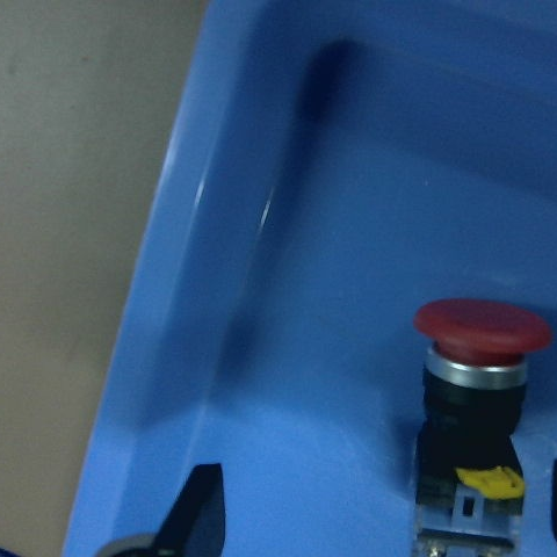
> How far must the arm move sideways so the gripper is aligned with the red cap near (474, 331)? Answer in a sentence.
Measured left/right from the fingertips, the red cap near (474, 331) sits 0.023 m to the right.
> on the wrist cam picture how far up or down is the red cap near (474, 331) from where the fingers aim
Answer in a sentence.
Aligning the fingers with the red cap near (474, 331), as seen in the wrist camera, takes a vertical move of 0.046 m up.
